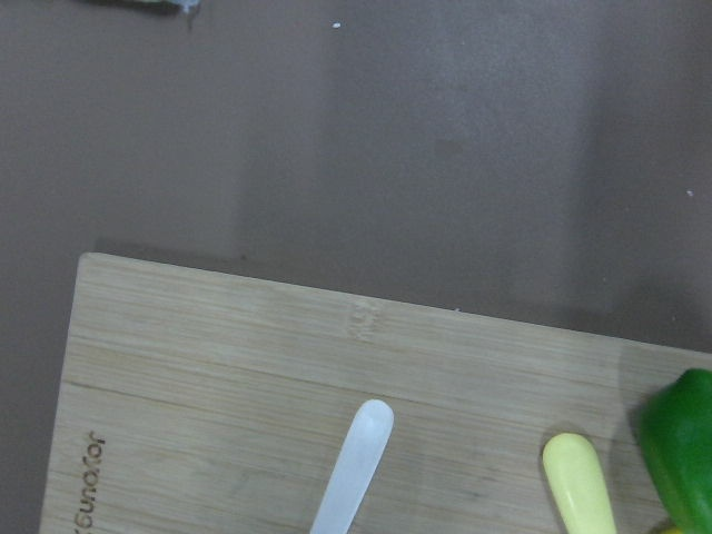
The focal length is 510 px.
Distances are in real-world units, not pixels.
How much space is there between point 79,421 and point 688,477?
0.262 metres

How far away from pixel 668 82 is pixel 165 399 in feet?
0.915

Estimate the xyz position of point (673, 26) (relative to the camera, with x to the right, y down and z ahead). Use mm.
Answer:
(146, -111, 237)

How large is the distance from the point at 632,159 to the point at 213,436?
23.5cm

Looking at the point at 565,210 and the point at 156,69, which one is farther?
the point at 156,69

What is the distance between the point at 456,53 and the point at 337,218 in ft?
0.322

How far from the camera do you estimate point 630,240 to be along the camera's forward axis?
23.7 centimetres

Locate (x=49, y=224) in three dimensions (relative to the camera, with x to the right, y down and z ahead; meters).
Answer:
(-0.164, -0.022, 0.273)

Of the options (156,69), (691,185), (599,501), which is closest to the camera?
(599,501)

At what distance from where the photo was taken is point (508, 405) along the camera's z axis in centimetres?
22.7

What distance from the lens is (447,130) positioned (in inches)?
9.77

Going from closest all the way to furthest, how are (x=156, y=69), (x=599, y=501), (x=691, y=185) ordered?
(x=599, y=501)
(x=691, y=185)
(x=156, y=69)

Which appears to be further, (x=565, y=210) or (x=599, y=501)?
(x=565, y=210)

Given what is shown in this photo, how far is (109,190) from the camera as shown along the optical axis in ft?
0.884

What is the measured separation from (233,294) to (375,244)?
72 mm

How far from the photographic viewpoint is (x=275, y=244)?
25.8 centimetres

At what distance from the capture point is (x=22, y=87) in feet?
0.908

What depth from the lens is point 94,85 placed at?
272 mm

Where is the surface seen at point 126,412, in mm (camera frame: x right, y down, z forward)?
(-112, 71, 249)

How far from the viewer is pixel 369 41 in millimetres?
254

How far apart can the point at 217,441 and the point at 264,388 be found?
0.034 meters

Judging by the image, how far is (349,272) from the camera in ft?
0.827
